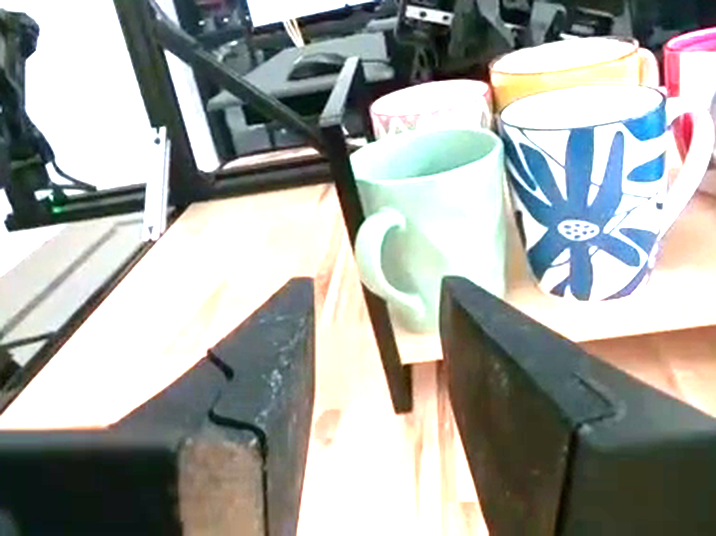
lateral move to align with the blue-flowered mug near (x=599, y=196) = right 12.5 cm
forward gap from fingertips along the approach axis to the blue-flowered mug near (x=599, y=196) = 19.2 cm
